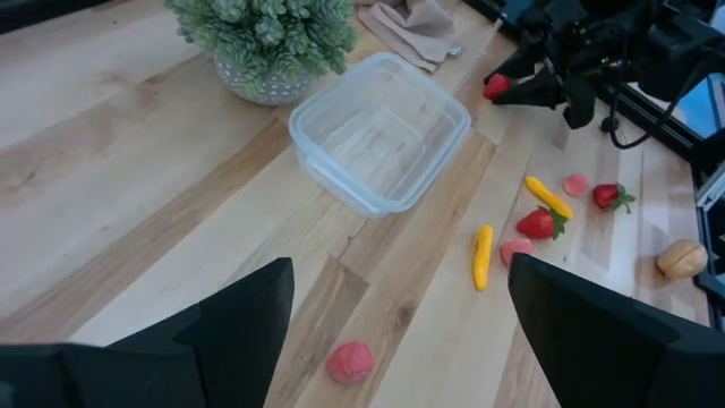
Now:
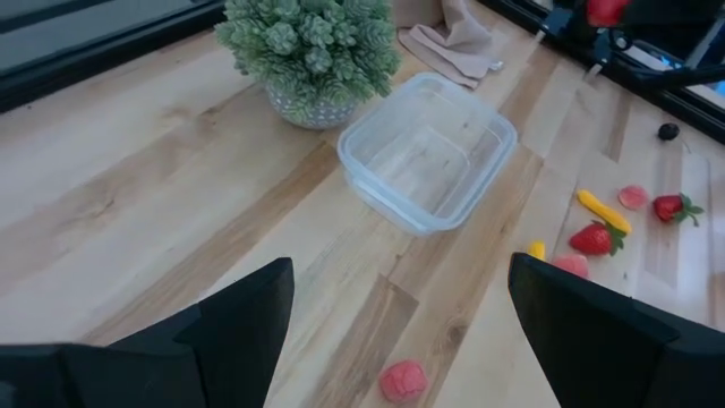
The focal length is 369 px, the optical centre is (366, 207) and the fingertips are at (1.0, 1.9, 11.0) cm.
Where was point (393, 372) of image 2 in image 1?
[341, 353]
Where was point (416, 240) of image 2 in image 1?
[369, 222]
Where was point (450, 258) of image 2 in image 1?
[401, 241]
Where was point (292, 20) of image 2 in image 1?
out of view
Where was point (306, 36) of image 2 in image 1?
[256, 4]
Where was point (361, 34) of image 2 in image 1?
[316, 6]
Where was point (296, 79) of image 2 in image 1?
[245, 50]
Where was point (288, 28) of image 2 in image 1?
out of view
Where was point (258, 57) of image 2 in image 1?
[204, 23]
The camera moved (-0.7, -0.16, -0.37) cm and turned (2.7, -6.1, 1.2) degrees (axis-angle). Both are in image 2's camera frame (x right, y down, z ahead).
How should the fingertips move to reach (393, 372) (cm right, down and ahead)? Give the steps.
In image 1: (341, 353)
Lens distortion: small
With the camera's turn undone = (341, 353) rotated by (-2.7, 6.1, -1.2) degrees = (384, 373)
Disparity in x = 384 - 393 = -9 px, too small to triangulate
Depth by eye ≈ 24.1 cm
Right of the camera = (x - centre x) * depth / focal length = (393 - 366) * 24.1 / 369 = 1.8 cm
Down from the camera = (y - centre y) * depth / focal length = (372 - 207) * 24.1 / 369 = 10.8 cm
From the fingertips = (right, down, depth) - fingertips = (1.8, 10.8, 24.1) - (1.0, 1.9, 11.0) = (0.8, 8.9, 13.1) cm
Between the fingers? no
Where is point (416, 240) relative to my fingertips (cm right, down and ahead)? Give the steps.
In image 1: (369, 222)
Lens distortion: small
With the camera's turn undone = (369, 222) rotated by (-2.7, 6.1, -1.2) degrees = (409, 239)
Disparity in x = 409 - 416 = -7 px, too small to triangulate
Depth by eye ≈ 33.0 cm
Right of the camera = (x - centre x) * depth / focal length = (416 - 366) * 33.0 / 369 = 4.5 cm
Down from the camera = (y - centre y) * depth / focal length = (240 - 207) * 33.0 / 369 = 3.0 cm
From the fingertips = (right, down, depth) - fingertips = (4.5, 3.0, 33.0) - (1.0, 1.9, 11.0) = (3.5, 1.1, 22.0) cm
Between the fingers? no
